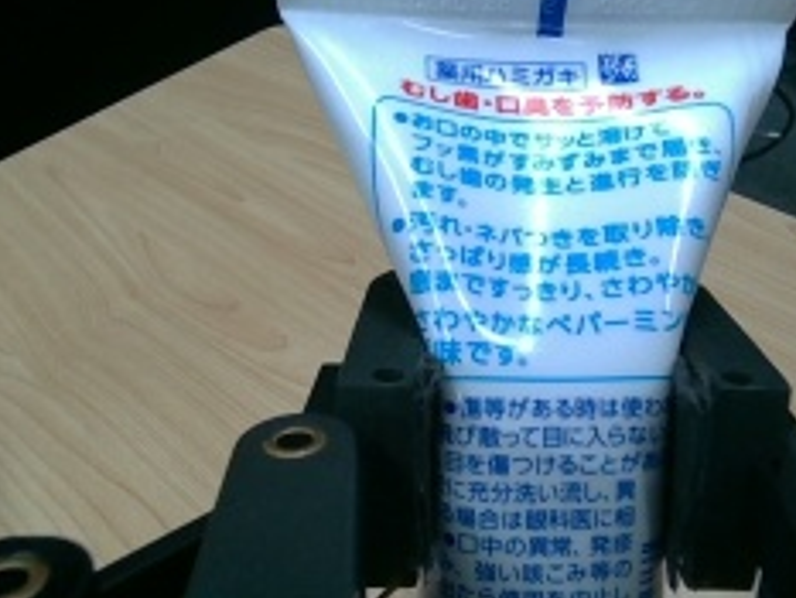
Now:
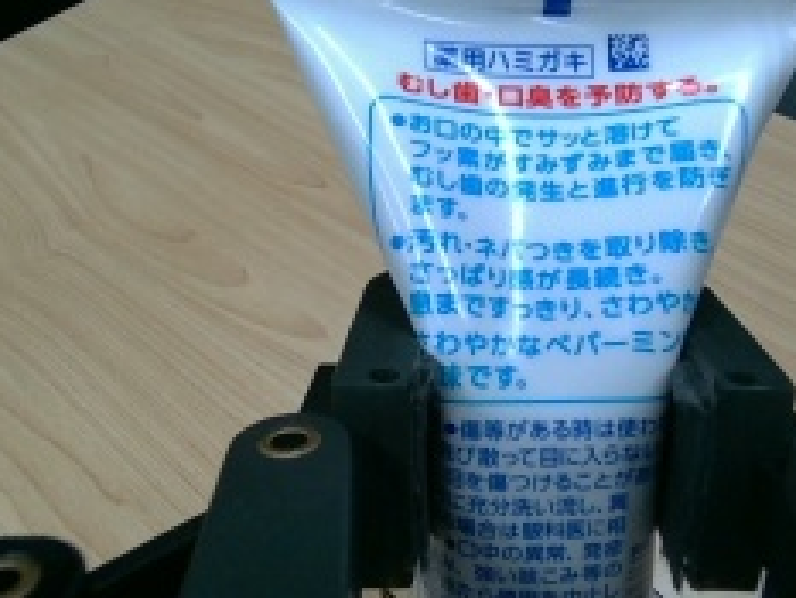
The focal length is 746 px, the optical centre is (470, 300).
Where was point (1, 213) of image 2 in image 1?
[69, 284]
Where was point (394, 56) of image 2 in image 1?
moved
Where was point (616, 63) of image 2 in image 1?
moved
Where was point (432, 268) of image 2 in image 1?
moved
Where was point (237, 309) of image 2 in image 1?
[279, 371]
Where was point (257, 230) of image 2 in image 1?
[295, 301]
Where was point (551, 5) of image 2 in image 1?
moved
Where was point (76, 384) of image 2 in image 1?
[140, 436]
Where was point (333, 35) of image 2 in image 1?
moved
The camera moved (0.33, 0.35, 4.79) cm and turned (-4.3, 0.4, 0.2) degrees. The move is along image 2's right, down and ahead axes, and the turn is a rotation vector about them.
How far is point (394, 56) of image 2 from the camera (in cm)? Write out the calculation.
Match in image 1: it moved, so can't triangulate
Estimated depth ≈ 8.3 cm
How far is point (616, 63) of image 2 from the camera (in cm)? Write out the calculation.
Match in image 1: it moved, so can't triangulate
Estimated depth ≈ 8.3 cm
